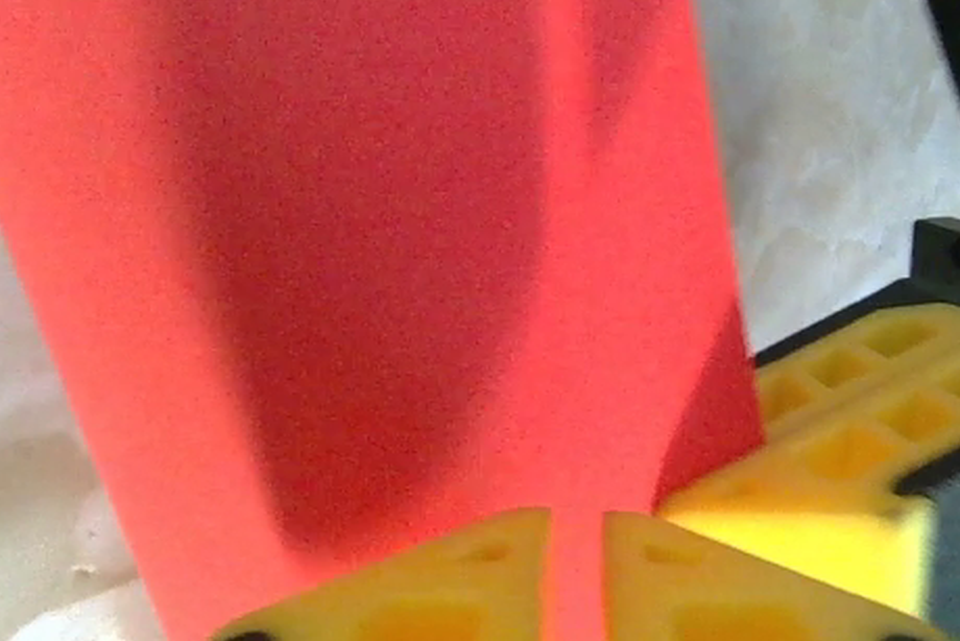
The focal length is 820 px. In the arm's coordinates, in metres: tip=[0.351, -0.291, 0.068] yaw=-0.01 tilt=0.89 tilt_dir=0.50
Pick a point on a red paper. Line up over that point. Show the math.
Red paper: at (345, 161)
Where the gripper would land: (469, 507)
Offset right in the image ≈ -0.016 m
Offset up in the image ≈ 0.044 m
Image right, in the arm's axes = (cos(yaw), sin(yaw)) = (cos(-0.01), sin(-0.01)) = (1.000, -0.010)
Image up, in the arm's axes = (-sin(yaw), cos(yaw)) = (0.010, 1.000)
Move = offset right * image right + offset up * image up = -0.016 * (1.000, -0.010) + 0.044 * (0.010, 1.000) = (-0.016, 0.044) m
New position = tip + move = (0.351, -0.291) + (-0.016, 0.044) = (0.335, -0.247) m
Distance to move = sqrt((-0.016)^2 + 0.044^2) = 0.047 m
Lined up before the move (within 0.02 m)? 0.047 >= 0.02, so no
